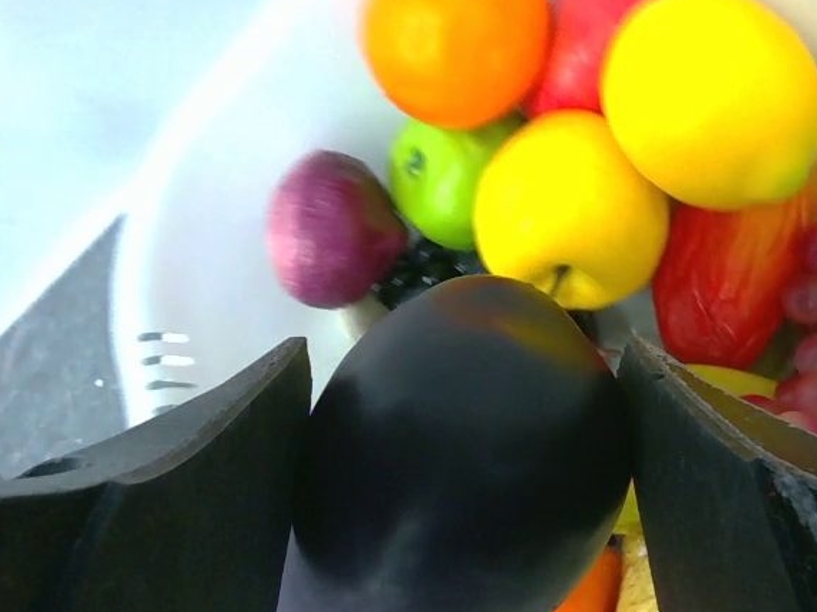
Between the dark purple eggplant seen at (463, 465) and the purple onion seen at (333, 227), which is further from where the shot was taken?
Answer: I think the purple onion.
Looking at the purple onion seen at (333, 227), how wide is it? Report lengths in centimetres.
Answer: About 6.2 cm, judging by the image.
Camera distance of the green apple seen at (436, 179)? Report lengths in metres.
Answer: It's 0.277 m away.
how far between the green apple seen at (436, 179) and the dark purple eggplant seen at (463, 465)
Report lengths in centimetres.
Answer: Straight line: 18.3 cm.
